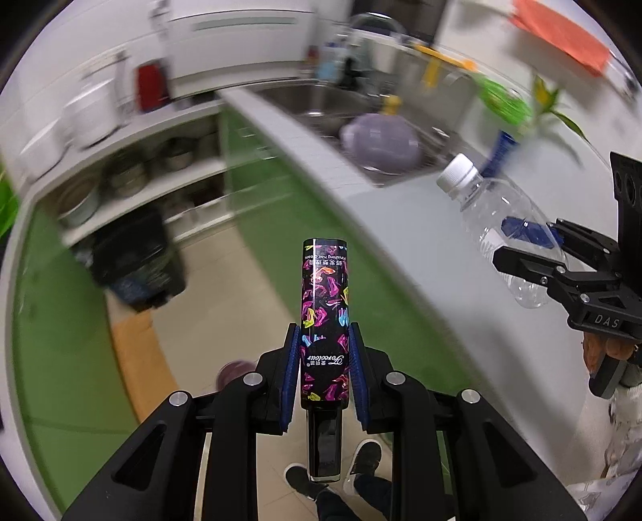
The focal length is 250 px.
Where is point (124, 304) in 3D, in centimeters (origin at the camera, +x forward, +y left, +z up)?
(100.8, 108.6, -17.7)

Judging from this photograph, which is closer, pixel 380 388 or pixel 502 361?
pixel 380 388

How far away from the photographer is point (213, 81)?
0.659 metres

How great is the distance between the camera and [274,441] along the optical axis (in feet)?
2.737

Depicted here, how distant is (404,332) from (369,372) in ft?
1.255

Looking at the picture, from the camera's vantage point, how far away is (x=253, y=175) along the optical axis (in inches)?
29.82

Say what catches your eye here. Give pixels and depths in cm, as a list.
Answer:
- hair cream tube (325,317): 10.9 cm
- open shelves (142,200): 87.7 cm
- dark bin (133,257): 78.0 cm
- green cabinets (257,168): 70.6 cm
- bottle (510,237): 13.4 cm
- counter (421,225): 41.9 cm

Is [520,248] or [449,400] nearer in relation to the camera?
[449,400]

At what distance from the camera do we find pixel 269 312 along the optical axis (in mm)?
1152

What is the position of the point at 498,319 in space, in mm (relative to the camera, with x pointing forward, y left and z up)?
(337, -297, -80)

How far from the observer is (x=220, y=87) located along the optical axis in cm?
69.9

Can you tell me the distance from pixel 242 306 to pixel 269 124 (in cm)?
85.3

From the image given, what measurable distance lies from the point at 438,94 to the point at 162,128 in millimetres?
991

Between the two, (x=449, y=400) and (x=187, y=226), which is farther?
(x=187, y=226)

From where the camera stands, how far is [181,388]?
34.60 inches

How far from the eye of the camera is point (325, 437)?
0.089 m

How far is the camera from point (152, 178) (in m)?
0.949

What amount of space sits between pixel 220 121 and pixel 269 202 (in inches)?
20.27
